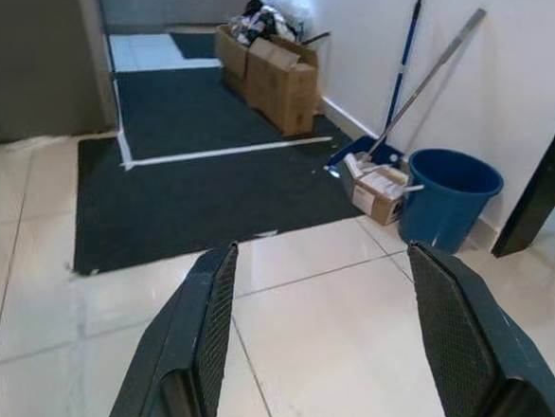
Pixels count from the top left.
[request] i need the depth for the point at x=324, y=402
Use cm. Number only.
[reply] 87
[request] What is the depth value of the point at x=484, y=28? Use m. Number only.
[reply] 1.17
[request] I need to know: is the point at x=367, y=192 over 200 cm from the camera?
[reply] no
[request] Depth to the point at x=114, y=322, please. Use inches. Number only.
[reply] 39
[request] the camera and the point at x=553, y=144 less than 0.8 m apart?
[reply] no
